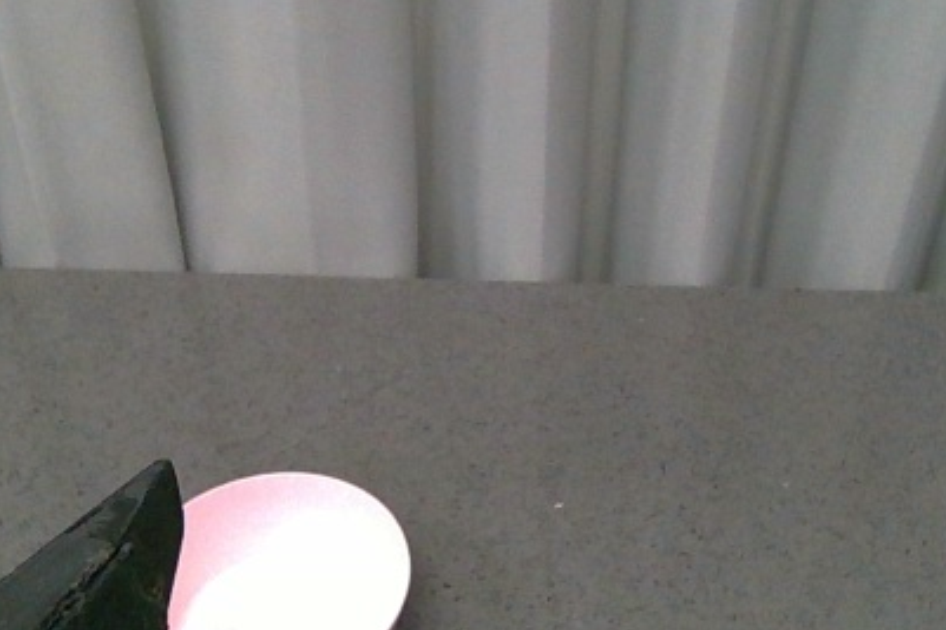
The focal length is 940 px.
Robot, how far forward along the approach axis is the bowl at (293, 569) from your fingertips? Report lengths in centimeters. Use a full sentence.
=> In the gripper's forward direction, the gap from the tips to the bowl at (293, 569) measures 25.2 cm.
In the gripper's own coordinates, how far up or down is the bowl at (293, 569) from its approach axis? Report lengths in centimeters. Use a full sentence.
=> For the arm to point straight at the bowl at (293, 569), its up/down shift in gripper coordinates is 29.0 cm down.
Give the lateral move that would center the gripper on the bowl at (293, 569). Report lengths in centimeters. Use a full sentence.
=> To be in line with the bowl at (293, 569), the fingertips should slide 9.6 cm to the left.
